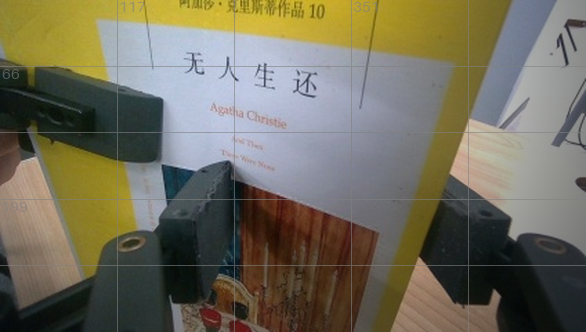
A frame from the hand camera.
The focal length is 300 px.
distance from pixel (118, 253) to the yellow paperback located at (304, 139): 0.05 m
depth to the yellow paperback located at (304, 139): 0.08 m
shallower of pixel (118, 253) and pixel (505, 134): pixel (118, 253)
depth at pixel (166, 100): 0.09 m
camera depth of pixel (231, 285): 0.13 m
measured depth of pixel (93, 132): 0.12 m
